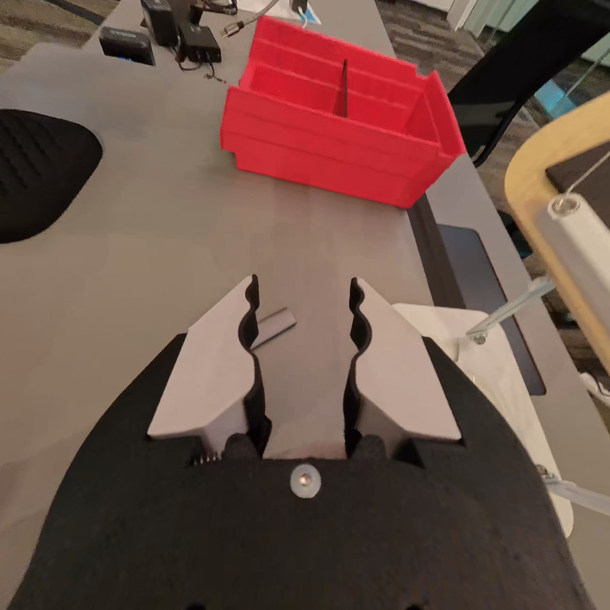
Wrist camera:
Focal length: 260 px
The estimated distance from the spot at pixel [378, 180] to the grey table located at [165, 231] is 28.1 cm.
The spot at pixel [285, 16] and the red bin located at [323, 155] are 83.3 cm apart.
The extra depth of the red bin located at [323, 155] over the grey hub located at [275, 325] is 6.3 cm.
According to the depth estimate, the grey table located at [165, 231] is 29.1 cm from the camera.
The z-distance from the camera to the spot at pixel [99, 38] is 43.1 cm.
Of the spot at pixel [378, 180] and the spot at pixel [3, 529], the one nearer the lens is the spot at pixel [3, 529].
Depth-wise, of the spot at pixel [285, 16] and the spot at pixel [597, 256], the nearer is the spot at pixel [597, 256].
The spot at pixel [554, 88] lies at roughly 305.1 cm from the camera.
